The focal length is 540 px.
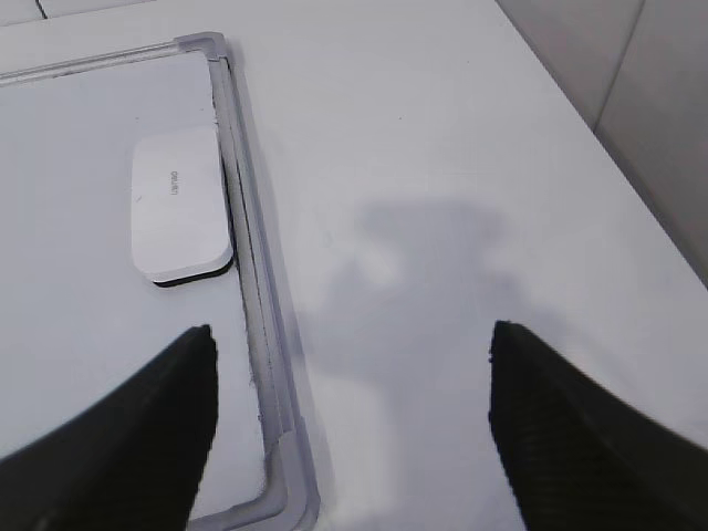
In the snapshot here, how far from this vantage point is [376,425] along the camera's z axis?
302 millimetres

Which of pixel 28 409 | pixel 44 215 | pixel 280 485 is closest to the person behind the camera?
pixel 280 485

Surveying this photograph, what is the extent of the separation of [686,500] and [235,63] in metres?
0.51

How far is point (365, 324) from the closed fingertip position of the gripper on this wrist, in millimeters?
220

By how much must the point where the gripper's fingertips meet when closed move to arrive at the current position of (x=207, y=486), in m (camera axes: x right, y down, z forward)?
(-0.074, 0.097, 0.156)

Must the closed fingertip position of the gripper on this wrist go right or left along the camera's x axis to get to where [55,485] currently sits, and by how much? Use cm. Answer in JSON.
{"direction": "left", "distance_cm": 3.5}

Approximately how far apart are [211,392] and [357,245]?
0.871 feet

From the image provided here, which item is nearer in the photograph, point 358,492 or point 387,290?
point 358,492

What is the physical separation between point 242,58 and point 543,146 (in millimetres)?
286

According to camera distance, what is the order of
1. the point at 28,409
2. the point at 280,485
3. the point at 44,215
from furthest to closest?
the point at 44,215 → the point at 28,409 → the point at 280,485

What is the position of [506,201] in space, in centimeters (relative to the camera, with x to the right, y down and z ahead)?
(10.9, -3.2, 39.5)

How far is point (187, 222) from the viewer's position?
0.35 meters

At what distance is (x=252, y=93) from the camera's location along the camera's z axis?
482 millimetres

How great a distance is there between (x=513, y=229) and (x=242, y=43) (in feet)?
1.06

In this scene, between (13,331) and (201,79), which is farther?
(201,79)

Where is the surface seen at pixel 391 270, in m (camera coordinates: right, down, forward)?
(0.023, 0.017, 0.363)

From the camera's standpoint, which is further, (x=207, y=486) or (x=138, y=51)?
(x=138, y=51)

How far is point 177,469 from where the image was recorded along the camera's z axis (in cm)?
9.7

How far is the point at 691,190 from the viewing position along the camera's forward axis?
1.396 ft

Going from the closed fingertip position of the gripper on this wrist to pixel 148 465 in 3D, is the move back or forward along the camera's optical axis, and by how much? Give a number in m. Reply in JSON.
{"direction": "back", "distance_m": 0.036}

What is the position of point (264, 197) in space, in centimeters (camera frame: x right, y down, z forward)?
(-6.9, -3.6, 40.7)

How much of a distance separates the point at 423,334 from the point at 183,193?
184 mm

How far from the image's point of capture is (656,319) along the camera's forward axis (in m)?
0.33

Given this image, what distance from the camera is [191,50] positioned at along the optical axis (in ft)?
1.69

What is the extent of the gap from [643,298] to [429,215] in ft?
0.48

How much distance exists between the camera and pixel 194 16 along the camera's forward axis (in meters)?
0.56

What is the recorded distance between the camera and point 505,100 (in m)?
0.46
